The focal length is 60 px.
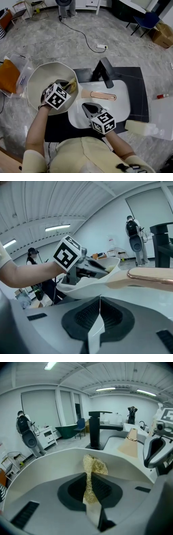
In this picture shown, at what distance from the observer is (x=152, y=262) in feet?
3.847

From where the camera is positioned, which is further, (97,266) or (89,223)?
(89,223)

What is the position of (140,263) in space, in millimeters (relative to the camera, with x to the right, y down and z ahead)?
(1639, -137, 1376)

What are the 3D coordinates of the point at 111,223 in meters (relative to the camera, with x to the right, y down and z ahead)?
(1.010, -1.974, 2.119)

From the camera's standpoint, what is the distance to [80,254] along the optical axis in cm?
15.1

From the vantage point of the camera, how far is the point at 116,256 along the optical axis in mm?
2314

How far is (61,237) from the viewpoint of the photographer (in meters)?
4.167

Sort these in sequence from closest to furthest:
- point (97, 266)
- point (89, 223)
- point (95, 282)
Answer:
point (95, 282) → point (97, 266) → point (89, 223)

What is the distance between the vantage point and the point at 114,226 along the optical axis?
2.105 metres

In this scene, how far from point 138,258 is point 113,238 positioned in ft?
5.006

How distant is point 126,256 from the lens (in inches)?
88.87

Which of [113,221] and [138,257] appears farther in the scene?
[113,221]

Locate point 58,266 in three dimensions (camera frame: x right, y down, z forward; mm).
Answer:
(-105, -2, 227)

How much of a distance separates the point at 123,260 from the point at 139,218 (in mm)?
1902

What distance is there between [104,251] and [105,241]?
22.65 inches

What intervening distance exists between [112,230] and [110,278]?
9.527 ft

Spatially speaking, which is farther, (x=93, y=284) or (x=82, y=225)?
(x=82, y=225)

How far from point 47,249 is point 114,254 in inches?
164.20

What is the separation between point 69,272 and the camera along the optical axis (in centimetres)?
18.1

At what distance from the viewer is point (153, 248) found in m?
1.032

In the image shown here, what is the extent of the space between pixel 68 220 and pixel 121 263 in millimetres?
3152

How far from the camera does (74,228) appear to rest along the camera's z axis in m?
3.971

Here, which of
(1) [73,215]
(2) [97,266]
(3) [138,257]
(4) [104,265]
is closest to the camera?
(2) [97,266]
